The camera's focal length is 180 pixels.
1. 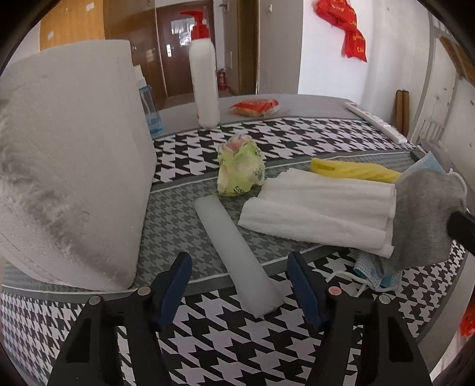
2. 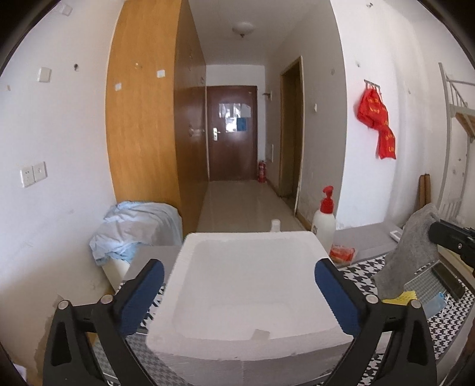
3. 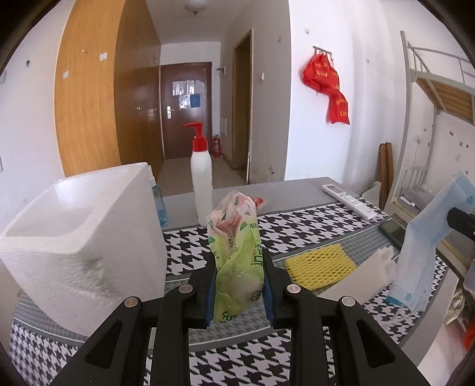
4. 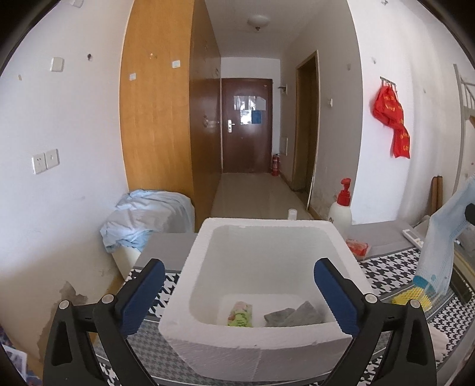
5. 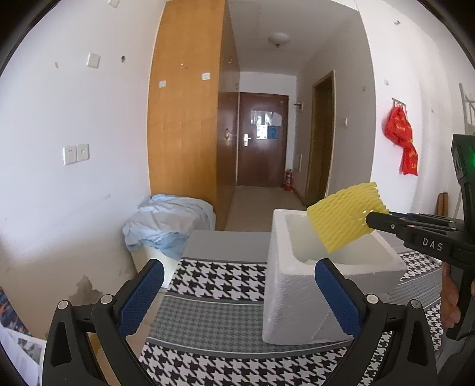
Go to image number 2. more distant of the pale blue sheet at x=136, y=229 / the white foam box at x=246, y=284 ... the pale blue sheet
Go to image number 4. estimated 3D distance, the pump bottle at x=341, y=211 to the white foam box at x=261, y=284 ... 0.205 m
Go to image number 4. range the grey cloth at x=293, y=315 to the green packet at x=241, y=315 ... 0.079 m
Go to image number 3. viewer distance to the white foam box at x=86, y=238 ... 0.080 m
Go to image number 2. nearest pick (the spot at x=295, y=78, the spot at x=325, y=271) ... the spot at x=325, y=271
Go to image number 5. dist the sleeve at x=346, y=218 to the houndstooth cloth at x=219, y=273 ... 0.299 m
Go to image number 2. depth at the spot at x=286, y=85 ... 2.222 m
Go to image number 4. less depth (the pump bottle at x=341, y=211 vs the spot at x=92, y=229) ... the pump bottle at x=341, y=211
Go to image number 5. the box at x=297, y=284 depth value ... 0.167 m
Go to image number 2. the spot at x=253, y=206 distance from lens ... 2.630 m
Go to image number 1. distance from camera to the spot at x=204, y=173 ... 0.196 m
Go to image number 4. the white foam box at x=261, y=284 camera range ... 0.278 m
